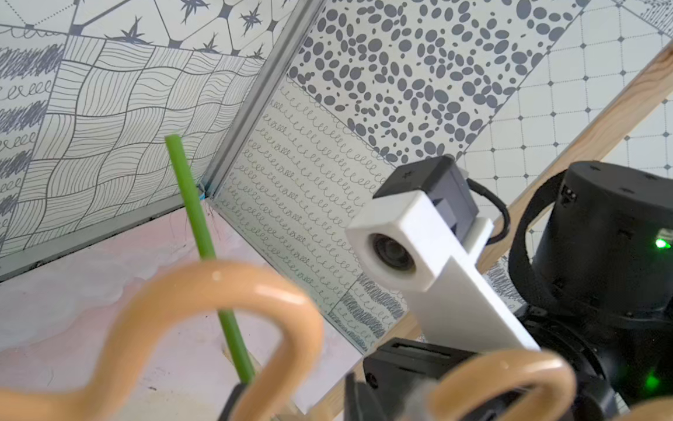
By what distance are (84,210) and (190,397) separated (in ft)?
0.886

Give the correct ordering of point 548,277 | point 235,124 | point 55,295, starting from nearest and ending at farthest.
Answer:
1. point 548,277
2. point 55,295
3. point 235,124

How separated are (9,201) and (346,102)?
1.616 feet

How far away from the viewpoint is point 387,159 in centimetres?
67.8

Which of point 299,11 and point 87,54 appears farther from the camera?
point 299,11

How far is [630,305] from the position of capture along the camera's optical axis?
19.5 centimetres

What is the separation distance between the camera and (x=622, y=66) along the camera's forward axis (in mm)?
545

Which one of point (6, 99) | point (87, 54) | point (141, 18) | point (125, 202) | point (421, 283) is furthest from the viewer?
point (125, 202)

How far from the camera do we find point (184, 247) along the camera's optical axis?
1.988 ft

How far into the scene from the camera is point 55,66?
0.328 m

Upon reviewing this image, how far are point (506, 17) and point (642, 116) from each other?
319 millimetres

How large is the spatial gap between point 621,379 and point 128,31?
1.518 feet

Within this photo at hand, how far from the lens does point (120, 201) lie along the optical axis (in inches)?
22.20

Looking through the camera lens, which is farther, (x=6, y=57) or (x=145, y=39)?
(x=145, y=39)

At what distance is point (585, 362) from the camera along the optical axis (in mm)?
200

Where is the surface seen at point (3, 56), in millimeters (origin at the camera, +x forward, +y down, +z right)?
(283, -115, -266)

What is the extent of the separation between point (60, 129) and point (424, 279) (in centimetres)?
40.7

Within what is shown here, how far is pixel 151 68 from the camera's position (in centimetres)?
43.5

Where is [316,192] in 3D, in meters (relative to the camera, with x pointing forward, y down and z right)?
(0.736, -0.034, -0.041)

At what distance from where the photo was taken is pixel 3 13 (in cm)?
26.3

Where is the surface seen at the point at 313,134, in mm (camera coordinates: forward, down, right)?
(710, -132, -45)

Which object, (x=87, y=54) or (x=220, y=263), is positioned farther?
(x=87, y=54)

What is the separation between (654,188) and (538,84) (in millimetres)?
438
